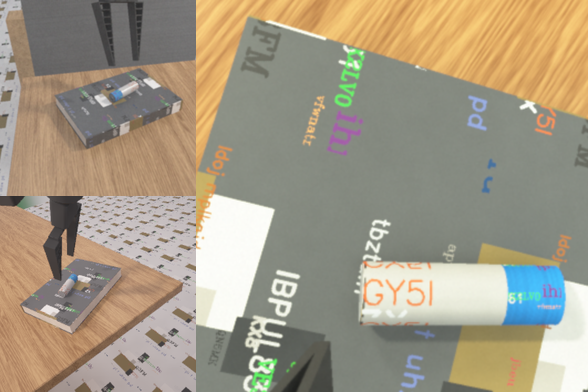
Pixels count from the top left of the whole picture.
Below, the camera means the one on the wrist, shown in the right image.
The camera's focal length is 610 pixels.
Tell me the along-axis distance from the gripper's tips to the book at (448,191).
Approx. 83 millimetres.
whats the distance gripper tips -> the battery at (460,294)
52 millimetres away.
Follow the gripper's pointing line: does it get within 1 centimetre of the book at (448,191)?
No
